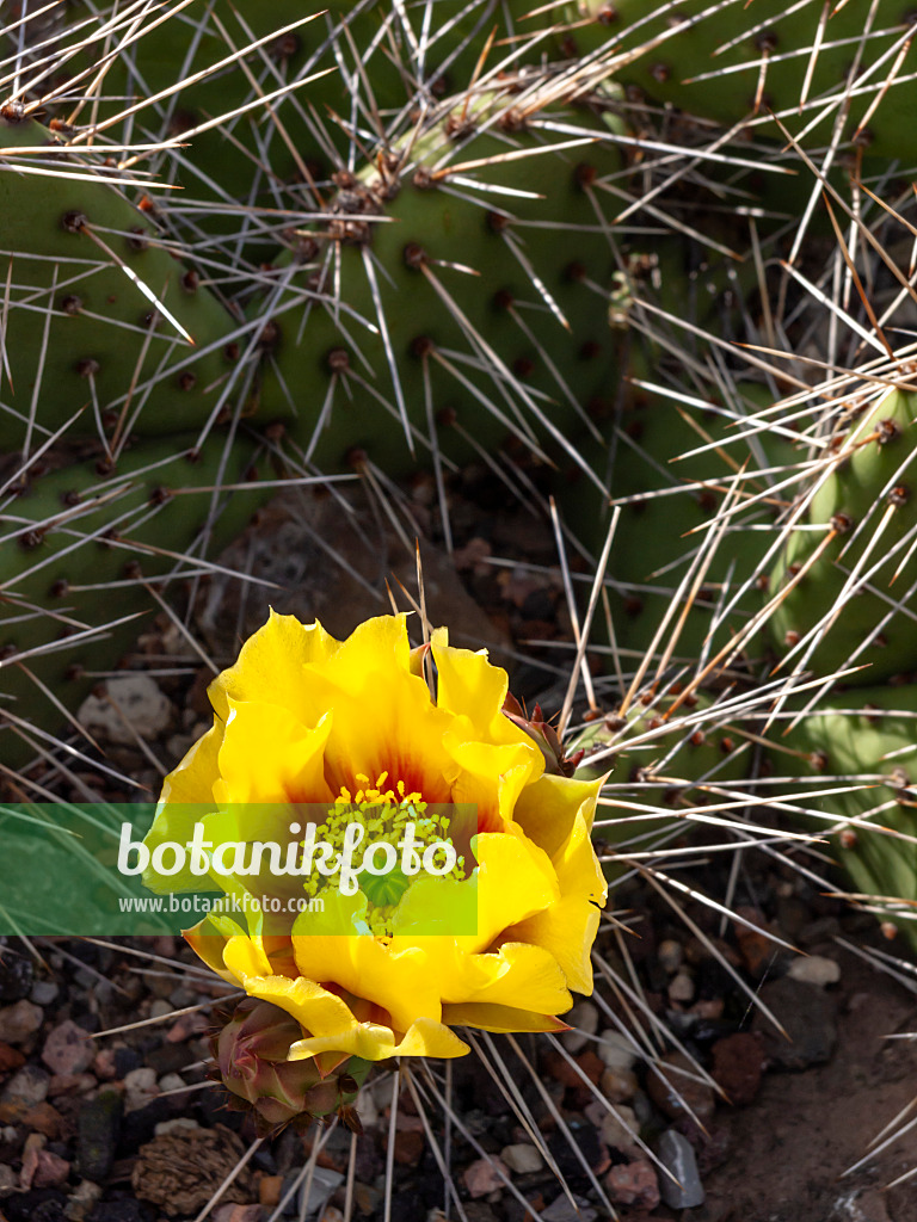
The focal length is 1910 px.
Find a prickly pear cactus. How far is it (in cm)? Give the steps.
Position in the image: (455, 291)
Edge pixels: (315, 460), (602, 115)
Size in the image = √((602 - 315)² + (460 - 115)²) = 449 px
True size ≈ 8.7 cm
Depth = focal length × true size / size in the image = 1910 × 8.7 / 449 = 37.0 cm
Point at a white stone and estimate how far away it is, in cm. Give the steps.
Position in the image: (131, 709)
Edge pixels: (78, 718), (170, 703)
Size in the image = √((170 - 78)² + (718 - 703)²) = 93 px
True size ≈ 1.9 cm
Depth = focal length × true size / size in the image = 1910 × 1.9 / 93 = 39.0 cm
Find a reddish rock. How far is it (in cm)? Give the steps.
Position in the image: (739, 1066)
Edge pixels: (737, 1106), (740, 1031)
Size in the image = √((740 - 737)² + (1106 - 1031)²) = 75 px
True size ≈ 1.4 cm
Depth = focal length × true size / size in the image = 1910 × 1.4 / 75 = 35.7 cm
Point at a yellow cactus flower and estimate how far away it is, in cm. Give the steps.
Position in the image: (392, 773)
Edge pixels: (245, 646), (530, 1030)
Size in the image = √((530 - 245)² + (1030 - 646)²) = 478 px
True size ≈ 6.7 cm
Depth = focal length × true size / size in the image = 1910 × 6.7 / 478 = 26.8 cm
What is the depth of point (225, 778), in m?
0.268
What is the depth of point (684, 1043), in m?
0.354
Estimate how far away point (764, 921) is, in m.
0.372
